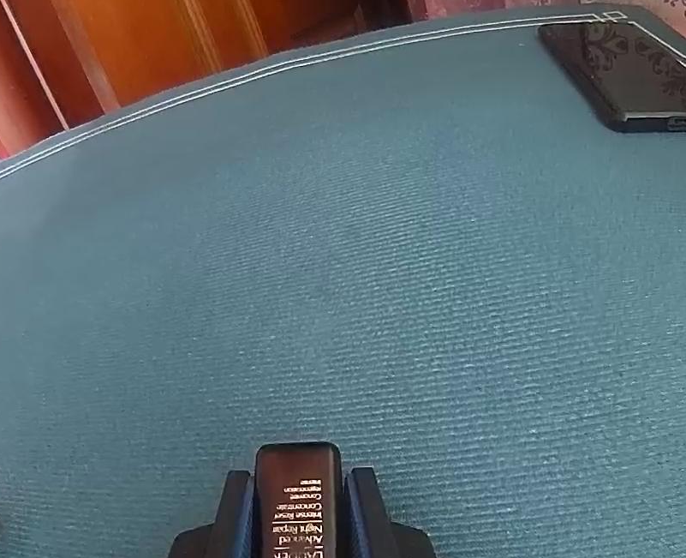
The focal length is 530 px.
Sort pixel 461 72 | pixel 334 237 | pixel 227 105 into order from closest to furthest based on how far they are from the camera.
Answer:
pixel 334 237 < pixel 461 72 < pixel 227 105

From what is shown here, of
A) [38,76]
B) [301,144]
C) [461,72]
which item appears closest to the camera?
[301,144]

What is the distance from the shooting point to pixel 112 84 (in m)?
0.459

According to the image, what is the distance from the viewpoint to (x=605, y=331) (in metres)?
0.141

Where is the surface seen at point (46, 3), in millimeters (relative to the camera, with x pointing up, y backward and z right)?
(653, -932, -638)

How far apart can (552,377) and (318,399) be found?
6.7 centimetres

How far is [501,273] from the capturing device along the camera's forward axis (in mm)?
169

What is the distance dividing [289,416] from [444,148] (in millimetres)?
149

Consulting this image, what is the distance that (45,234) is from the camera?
0.941 feet

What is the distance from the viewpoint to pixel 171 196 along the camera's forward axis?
0.270m

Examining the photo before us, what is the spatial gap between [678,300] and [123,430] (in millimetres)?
184

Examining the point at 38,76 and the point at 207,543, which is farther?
the point at 38,76

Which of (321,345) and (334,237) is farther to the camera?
(334,237)

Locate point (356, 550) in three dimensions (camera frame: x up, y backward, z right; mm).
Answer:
(-51, -90, 3)

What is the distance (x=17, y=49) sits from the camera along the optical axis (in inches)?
37.99

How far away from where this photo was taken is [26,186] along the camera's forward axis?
1.209ft

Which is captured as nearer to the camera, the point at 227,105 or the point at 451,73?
the point at 451,73

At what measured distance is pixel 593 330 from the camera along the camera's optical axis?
14.3 cm

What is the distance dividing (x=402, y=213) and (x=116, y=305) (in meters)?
0.125

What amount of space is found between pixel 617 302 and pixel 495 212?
0.061m

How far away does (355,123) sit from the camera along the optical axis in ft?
0.913

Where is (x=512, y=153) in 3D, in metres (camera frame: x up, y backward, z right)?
(0.058, -0.223, 0.076)

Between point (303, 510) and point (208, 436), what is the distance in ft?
0.186
